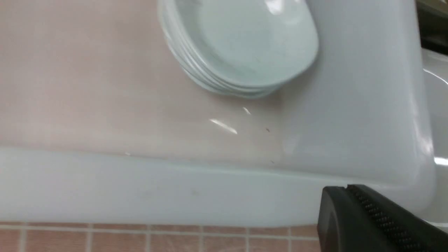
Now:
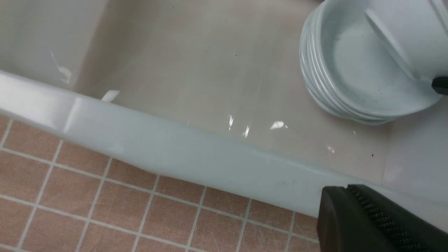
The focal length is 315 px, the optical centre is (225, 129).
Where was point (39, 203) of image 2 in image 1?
out of view
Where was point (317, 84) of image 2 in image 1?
[192, 62]
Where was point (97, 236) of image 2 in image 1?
out of view
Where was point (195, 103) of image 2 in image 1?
[51, 105]
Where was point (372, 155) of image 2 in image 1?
[267, 128]
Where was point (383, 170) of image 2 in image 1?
[280, 142]
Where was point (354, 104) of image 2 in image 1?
[233, 79]
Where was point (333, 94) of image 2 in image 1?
[210, 70]
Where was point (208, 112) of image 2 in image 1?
[71, 113]
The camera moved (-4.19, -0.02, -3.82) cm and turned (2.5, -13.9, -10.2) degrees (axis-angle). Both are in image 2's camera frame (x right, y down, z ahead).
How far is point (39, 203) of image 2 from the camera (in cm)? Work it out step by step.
Same point in image 1: out of view, so can't triangulate
Estimated depth: about 30.0 cm
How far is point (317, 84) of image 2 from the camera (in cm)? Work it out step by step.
Same point in image 1: (192, 62)
Lens distortion: small
Corrected for the turn = (192, 62) rotated by (-2.5, 13.9, 10.2) degrees = (280, 78)
Parallax in x = 280 - 317 = -37 px
Pixels from centre = 280 - 225 = 55 px
Depth = (focal length * move right - pixels from centre * move ahead) / parallax = (315 * (-4.19) - 55 * (-3.82)) / (-37) = (-1319.85 - (-210.1)) / (-37) = -1109.75 / (-37) = 30.0 cm
